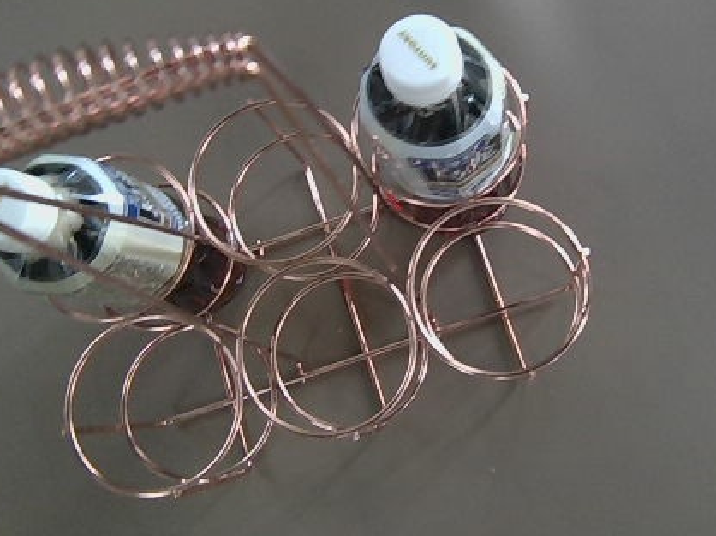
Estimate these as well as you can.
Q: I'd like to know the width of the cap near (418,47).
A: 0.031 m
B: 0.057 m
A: A
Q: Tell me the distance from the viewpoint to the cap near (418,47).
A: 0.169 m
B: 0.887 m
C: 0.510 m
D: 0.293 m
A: D
